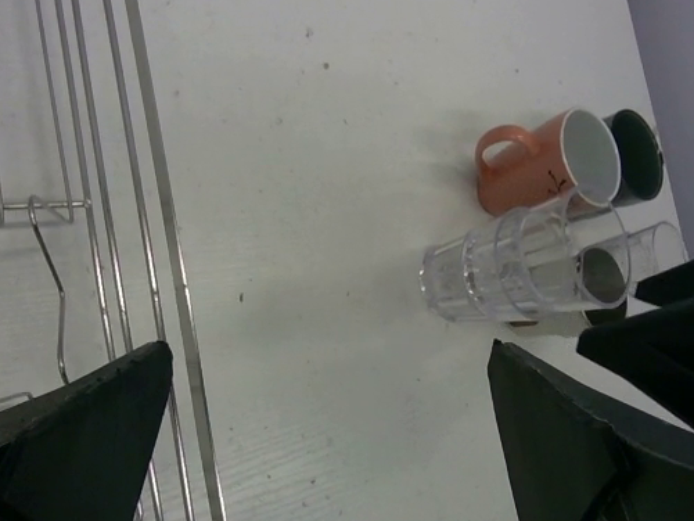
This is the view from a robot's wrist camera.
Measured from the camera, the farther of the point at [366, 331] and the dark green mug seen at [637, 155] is the dark green mug seen at [637, 155].
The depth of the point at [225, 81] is 38.4 centimeters.
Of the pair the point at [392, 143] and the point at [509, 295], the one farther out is the point at [392, 143].
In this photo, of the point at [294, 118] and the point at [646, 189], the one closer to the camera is the point at [294, 118].
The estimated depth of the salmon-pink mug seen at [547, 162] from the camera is 42.3 centimeters.
